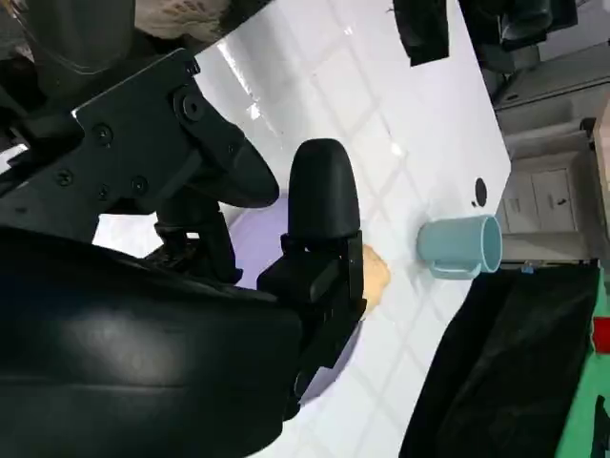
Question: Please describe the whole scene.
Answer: A black robot gripper reaches over a shiny white table with a faint grid pattern. Below it is a light purple plate with a tan, bread-like item, and a blue-green mug stands elsewhere on the table. Black material, a patch of green and pale cabinet-like furniture can be seen beyond the table.

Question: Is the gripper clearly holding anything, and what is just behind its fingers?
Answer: No clear grasp; a tan, bread-like item is behind them.

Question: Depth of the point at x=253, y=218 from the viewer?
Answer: about 34.3 centimeters

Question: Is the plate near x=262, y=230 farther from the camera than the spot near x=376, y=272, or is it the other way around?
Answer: the spot near x=376, y=272

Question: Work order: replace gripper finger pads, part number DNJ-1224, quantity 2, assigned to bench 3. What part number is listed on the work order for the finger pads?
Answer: The part number listed is DNJ-1224.

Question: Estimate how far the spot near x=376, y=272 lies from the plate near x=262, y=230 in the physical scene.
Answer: about 13.9 centimeters

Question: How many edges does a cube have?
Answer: Twelve edges.

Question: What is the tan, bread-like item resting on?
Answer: A light purple plate.

